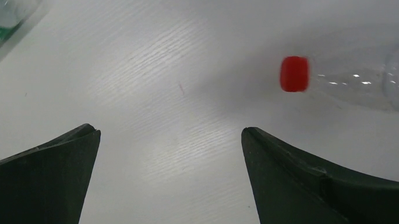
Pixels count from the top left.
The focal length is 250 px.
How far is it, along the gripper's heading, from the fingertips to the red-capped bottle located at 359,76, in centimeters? 9.5
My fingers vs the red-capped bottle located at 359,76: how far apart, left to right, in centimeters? right: 18.6
